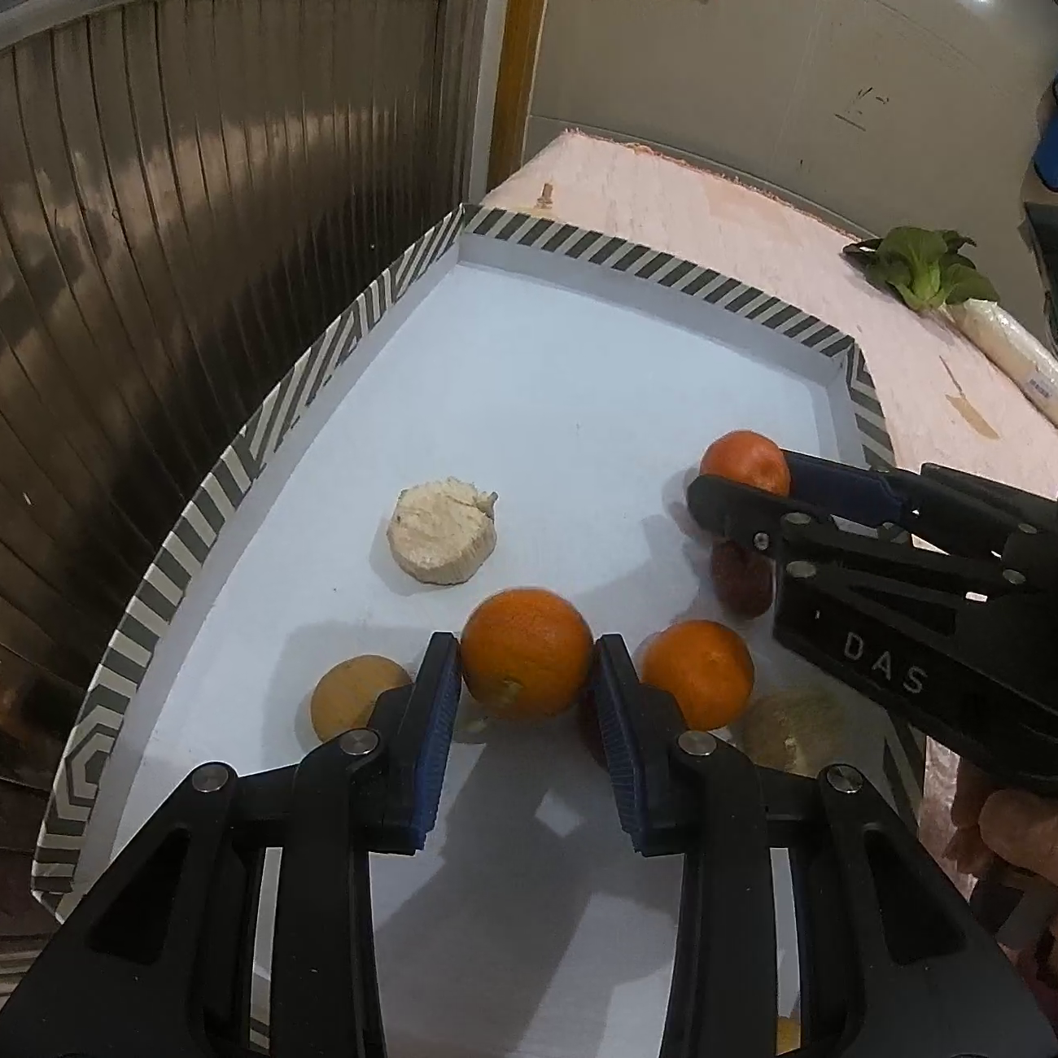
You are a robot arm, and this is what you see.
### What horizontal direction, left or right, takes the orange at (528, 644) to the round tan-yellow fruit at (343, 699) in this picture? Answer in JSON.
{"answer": "left"}

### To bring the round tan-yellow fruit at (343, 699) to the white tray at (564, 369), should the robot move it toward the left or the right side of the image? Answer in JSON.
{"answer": "right"}

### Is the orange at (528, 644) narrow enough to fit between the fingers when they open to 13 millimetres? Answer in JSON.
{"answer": false}

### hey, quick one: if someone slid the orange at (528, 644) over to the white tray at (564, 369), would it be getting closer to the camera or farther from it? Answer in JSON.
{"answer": "farther"}

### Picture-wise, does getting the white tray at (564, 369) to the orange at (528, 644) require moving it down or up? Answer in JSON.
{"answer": "down"}

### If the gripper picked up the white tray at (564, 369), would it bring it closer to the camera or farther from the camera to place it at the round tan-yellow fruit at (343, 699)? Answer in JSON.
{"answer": "closer"}

